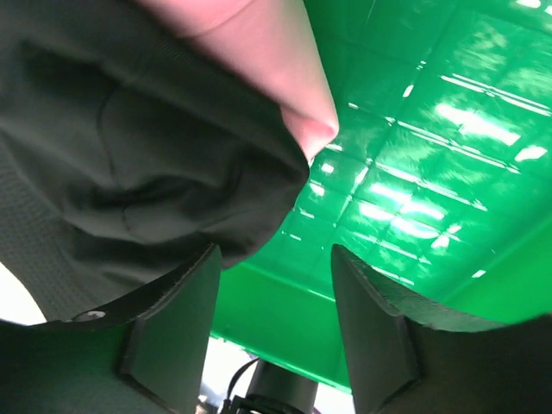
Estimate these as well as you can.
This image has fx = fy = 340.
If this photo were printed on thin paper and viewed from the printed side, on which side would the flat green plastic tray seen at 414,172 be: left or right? Right.
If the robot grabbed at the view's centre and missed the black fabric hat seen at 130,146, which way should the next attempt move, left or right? Left.
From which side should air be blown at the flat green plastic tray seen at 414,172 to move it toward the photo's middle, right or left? Right.
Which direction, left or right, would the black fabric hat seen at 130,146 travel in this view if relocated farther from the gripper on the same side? Left.
